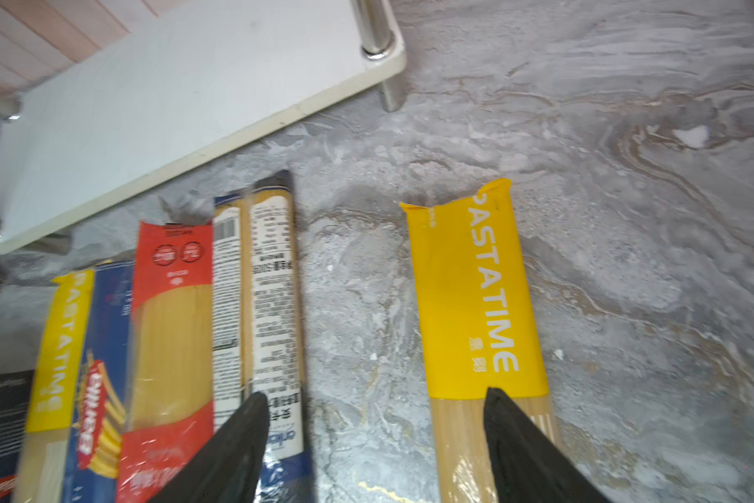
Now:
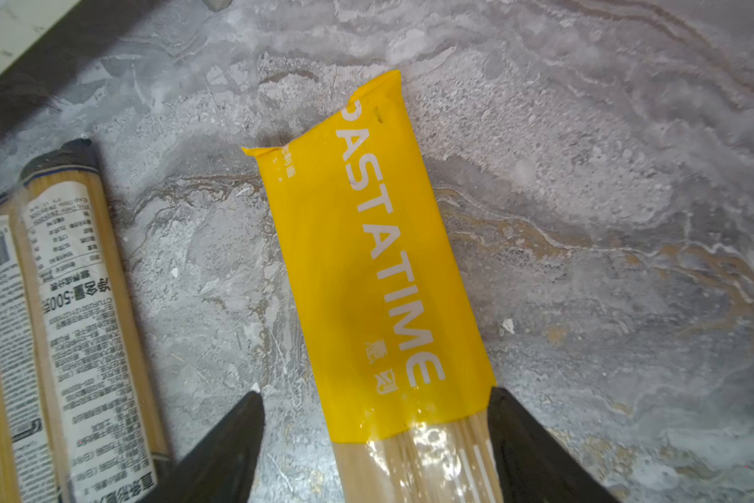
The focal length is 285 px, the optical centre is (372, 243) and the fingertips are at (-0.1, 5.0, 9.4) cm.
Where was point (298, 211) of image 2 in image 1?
[434, 249]
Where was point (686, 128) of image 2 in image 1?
[694, 255]
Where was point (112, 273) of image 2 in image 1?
[293, 258]
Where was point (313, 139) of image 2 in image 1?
[451, 208]
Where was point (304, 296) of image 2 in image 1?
[432, 300]
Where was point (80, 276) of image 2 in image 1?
[278, 256]
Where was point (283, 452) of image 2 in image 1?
[387, 404]
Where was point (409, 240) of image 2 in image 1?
[506, 282]
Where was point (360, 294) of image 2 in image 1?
[470, 307]
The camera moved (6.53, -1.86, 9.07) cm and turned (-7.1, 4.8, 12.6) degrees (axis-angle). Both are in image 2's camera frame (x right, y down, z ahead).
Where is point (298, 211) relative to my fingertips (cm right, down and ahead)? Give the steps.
Match in image 1: (434, 249)
Lens distortion: small
Corrected for the turn = (434, 249) rotated by (7.1, -4.8, -12.6) degrees = (406, 203)
Parallax in x = 406 - 298 = 108 px
Pixels from centre = 406 - 372 = 34 px
Depth = (focal length * move right - pixels from centre * move ahead) / parallax = (285 * 6.53 - 34 * 9.07) / 108 = (1861.05 - 308.38) / 108 = 1552.67 / 108 = 14.4 cm
Right of the camera = (x - centre x) * depth / focal length = (298 - 372) * 14.4 / 285 = -3.7 cm
Down from the camera = (y - centre y) * depth / focal length = (211 - 243) * 14.4 / 285 = -1.6 cm
Offset = (right, down, depth) - fingertips = (-3.7, -1.6, 14.4) - (-0.1, 5.0, 9.4) = (-3.6, -6.6, 5.0) cm
If I closed now, would that point be between the fingertips? no
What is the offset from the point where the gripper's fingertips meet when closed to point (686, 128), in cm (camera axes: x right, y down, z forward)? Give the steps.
Match in image 1: (694, 255)
Lens distortion: small
Corrected for the turn = (694, 255) rotated by (7.1, -4.8, -12.6) degrees = (641, 157)
Parallax in x = 641 - 686 = -45 px
Pixels from centre = 641 - 372 = 269 px
Depth = (focal length * move right - pixels from centre * move ahead) / parallax = (285 * 6.53 - 269 * 9.07) / (-45) = (1861.05 - 2439.83) / (-45) = -578.78 / (-45) = 12.9 cm
Right of the camera ~ 14.3 cm
Down from the camera ~ -4.9 cm
Offset = (right, down, depth) - fingertips = (14.3, -4.9, 12.9) - (-0.1, 5.0, 9.4) = (14.4, -9.9, 3.5) cm
If I closed now, would that point be between the fingertips? no
